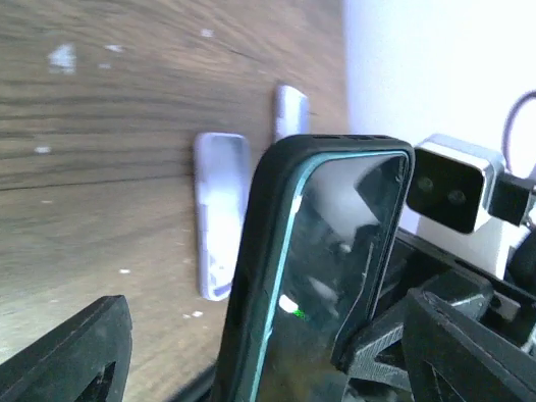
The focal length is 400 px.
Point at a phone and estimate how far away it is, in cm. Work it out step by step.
Position in the image: (222, 154)
Edges: (222, 133), (222, 299)
Apparent size = 299 - 133 = 166 px
True size ≈ 15.6 cm
Distance from the camera = focal length × true size / apparent size = 400 × 15.6 / 166 = 37.6 cm
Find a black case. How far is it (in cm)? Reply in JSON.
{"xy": [285, 156], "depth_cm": 9.4}
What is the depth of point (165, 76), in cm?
32.4
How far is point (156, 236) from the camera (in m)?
0.310
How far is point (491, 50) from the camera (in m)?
0.709
